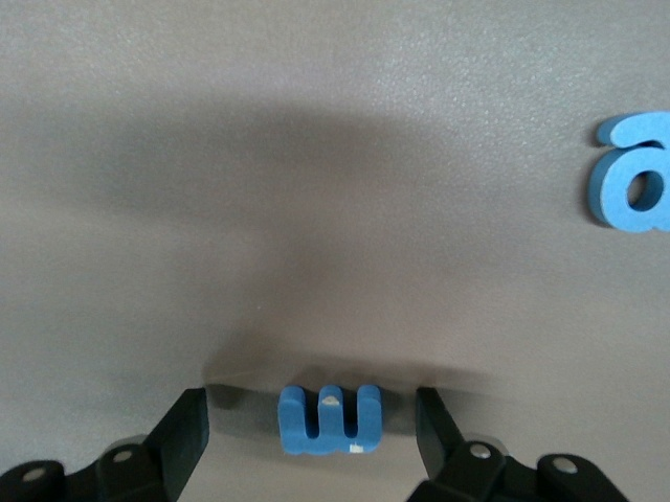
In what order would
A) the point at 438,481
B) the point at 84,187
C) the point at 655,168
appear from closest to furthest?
1. the point at 438,481
2. the point at 655,168
3. the point at 84,187

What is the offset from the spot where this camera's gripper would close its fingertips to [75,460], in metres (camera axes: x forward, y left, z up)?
(0.001, 0.096, -0.026)

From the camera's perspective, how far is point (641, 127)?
0.107 meters

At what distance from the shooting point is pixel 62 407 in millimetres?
157

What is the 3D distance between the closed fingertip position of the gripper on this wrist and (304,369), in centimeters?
2.7

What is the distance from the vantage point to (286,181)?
125mm

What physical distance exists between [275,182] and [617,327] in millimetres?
120

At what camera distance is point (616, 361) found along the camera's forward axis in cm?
13.4

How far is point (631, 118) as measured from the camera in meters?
0.107

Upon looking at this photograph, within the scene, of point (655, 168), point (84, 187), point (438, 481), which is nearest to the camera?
point (438, 481)

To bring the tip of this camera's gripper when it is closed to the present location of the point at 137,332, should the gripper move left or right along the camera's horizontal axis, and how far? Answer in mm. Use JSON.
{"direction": "left", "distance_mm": 61}

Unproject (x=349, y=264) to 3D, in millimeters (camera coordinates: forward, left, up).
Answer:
(131, -4, -4)

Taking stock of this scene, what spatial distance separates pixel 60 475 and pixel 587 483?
12.9 centimetres

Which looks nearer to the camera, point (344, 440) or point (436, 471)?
point (436, 471)

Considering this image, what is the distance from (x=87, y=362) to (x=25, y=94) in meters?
0.094

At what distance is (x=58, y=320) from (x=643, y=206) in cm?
19.5

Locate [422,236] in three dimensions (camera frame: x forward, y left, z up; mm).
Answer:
(127, -27, 5)

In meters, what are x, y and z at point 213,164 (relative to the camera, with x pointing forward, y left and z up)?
(0.126, 0.039, 0.027)

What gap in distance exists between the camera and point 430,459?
12.6 centimetres

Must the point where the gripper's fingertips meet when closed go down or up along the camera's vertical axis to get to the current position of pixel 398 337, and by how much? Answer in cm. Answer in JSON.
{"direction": "up", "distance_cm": 3.1}

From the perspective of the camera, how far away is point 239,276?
0.135 metres

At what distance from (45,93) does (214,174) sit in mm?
57

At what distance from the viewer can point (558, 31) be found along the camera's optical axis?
0.355 ft

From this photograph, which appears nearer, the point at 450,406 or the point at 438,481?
the point at 438,481

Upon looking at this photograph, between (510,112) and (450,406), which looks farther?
(450,406)

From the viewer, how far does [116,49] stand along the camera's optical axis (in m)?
0.118

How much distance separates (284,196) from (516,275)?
7.8cm
